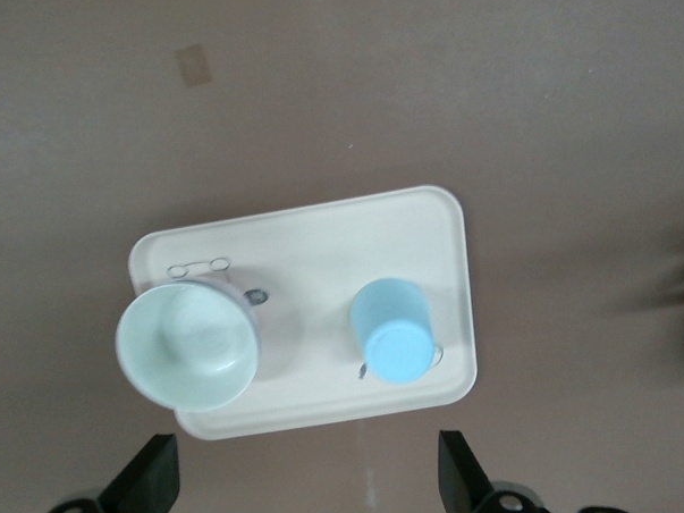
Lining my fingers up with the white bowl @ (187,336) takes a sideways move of 131 millimetres to the left.
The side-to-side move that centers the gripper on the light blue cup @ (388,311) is 51 millimetres to the right.
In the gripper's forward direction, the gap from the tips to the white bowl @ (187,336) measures 246 millimetres.
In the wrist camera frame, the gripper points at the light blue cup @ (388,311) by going up.
